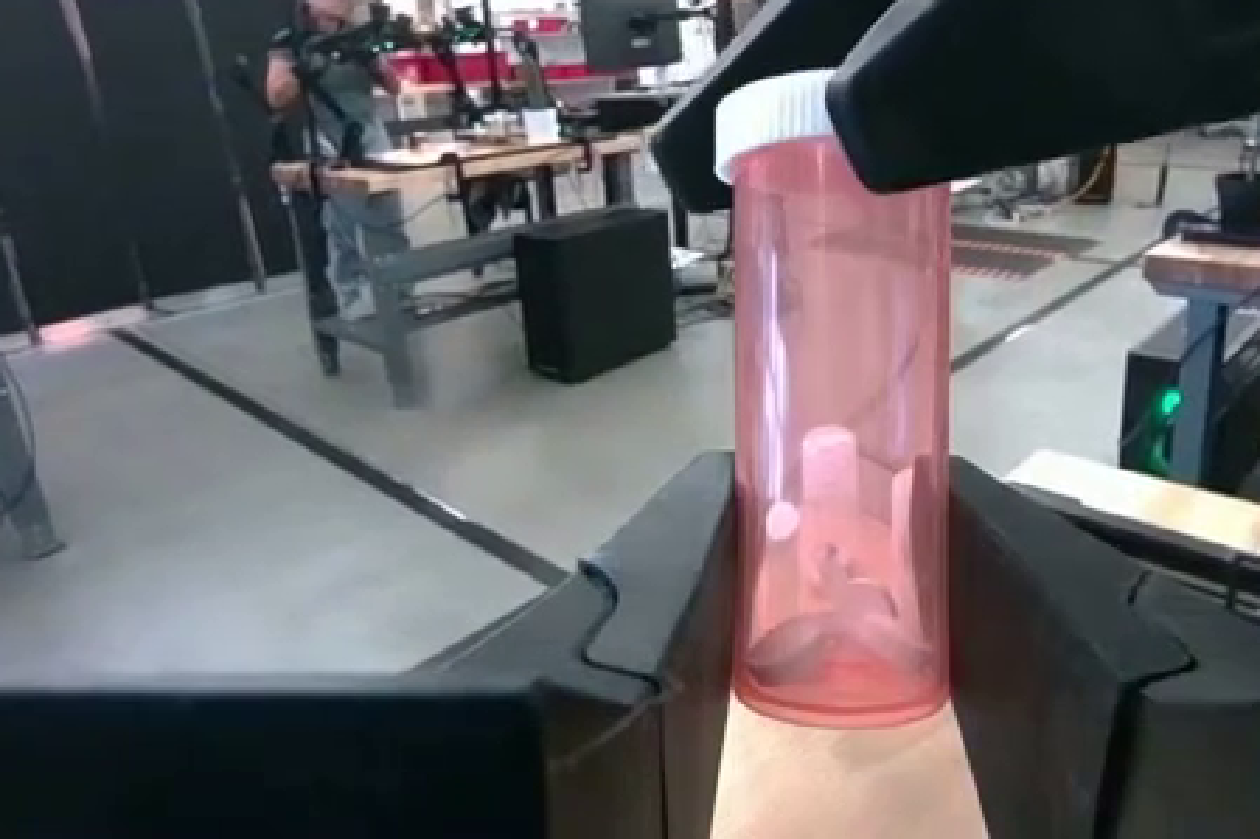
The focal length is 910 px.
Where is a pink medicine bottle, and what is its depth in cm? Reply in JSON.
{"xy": [843, 248], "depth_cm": 9.4}
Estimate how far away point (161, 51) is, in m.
4.463
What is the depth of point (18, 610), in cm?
214.4
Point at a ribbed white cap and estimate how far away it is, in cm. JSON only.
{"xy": [773, 113], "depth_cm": 9.5}
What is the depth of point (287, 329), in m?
4.253
